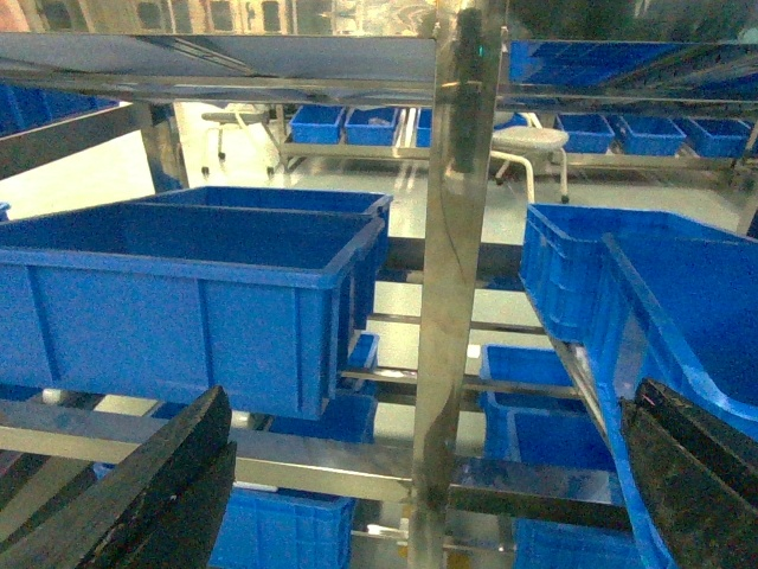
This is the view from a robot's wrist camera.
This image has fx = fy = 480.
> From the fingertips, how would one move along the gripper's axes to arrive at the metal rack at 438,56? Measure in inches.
0.9 inches right, 1.9 inches up and 9.4 inches forward, gripper frame.
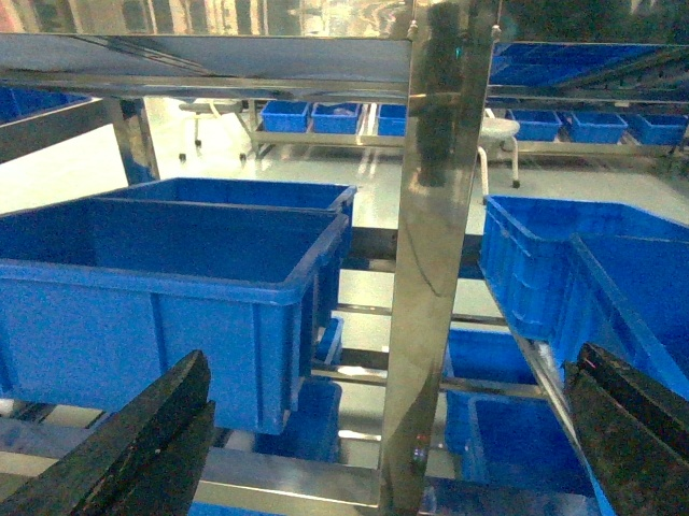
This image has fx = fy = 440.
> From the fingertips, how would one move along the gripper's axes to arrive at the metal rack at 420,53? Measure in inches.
1.0 inches right, 2.1 inches up and 6.3 inches forward, gripper frame.
